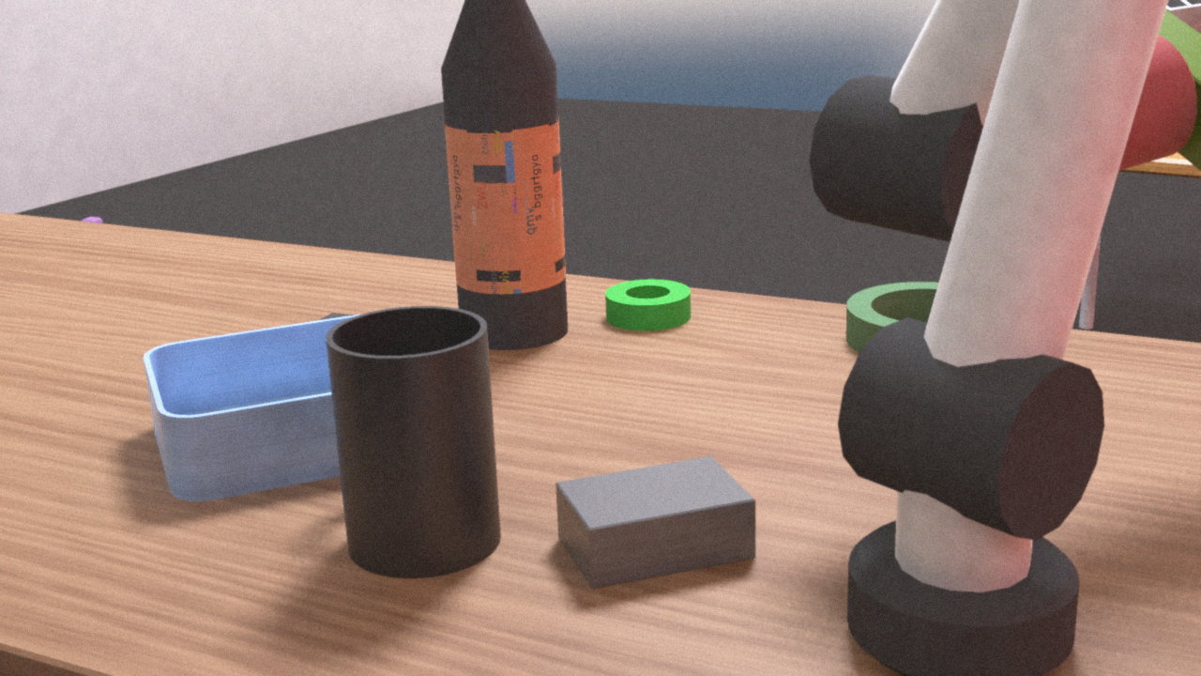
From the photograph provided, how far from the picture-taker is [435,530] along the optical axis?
2.158ft

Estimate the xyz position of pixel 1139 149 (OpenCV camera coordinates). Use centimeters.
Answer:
(25.9, -9.0, 68.0)

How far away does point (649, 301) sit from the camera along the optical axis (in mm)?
989

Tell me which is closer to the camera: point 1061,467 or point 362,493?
point 1061,467

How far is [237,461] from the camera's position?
752mm

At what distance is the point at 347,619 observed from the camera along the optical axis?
2.071 ft

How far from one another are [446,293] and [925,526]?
591 mm

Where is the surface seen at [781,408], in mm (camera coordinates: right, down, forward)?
(108, 42, 845)

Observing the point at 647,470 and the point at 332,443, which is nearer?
the point at 647,470

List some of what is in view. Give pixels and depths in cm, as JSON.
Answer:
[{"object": "box", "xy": [655, 521], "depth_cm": 64.7}]

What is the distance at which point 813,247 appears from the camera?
144.81 inches

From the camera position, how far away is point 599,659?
0.592 metres

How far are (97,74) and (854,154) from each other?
4315mm

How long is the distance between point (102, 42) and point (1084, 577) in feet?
14.516

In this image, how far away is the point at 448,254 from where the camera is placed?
3.737 metres

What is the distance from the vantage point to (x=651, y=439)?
2.651 feet

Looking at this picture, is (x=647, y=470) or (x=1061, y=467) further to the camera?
(x=647, y=470)

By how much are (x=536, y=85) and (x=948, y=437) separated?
1.506 feet
